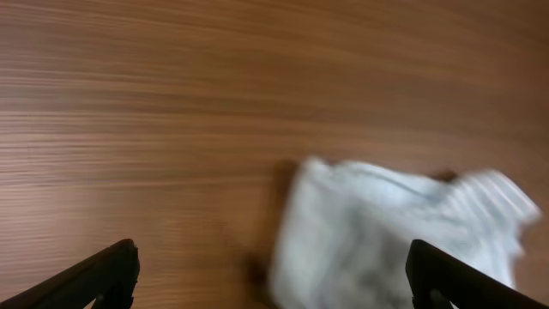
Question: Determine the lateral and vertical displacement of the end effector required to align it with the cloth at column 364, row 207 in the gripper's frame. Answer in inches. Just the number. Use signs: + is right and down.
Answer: [+2.7, +2.1]

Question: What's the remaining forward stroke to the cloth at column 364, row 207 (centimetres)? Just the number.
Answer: 9.9

